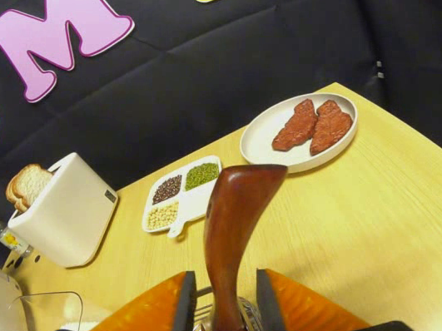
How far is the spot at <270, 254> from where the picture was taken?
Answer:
27.1 cm
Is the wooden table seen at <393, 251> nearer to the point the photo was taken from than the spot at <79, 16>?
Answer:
yes
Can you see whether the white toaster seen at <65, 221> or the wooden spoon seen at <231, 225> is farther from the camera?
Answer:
the white toaster
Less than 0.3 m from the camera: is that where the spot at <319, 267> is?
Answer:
yes
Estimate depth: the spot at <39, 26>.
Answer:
46.0 cm
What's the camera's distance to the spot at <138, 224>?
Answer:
45.5 cm
